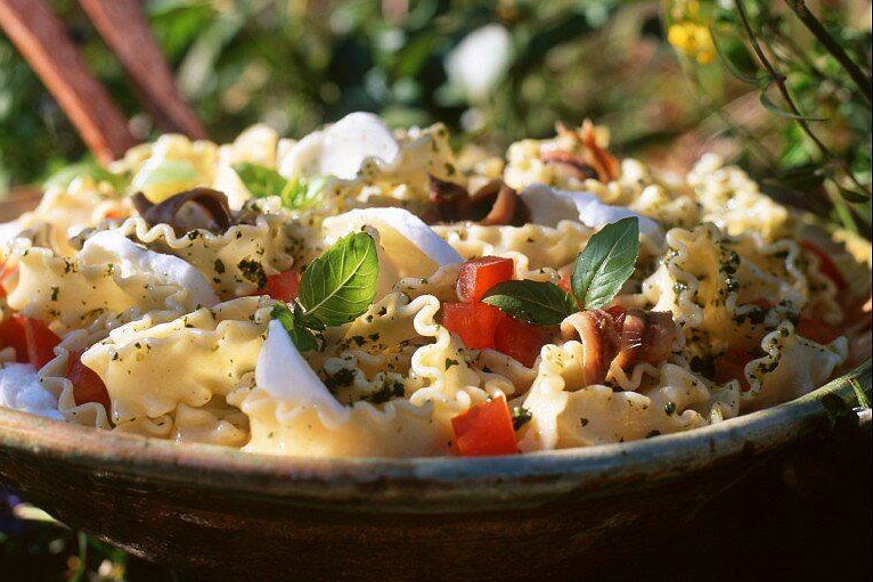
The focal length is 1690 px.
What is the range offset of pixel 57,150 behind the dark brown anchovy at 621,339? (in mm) 345mm
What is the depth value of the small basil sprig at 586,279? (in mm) 416mm
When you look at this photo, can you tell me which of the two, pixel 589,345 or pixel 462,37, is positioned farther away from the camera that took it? pixel 462,37
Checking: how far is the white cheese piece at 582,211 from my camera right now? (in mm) 464mm
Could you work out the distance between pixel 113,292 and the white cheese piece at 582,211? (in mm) 131mm
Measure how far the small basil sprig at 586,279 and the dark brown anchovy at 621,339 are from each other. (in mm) 17mm
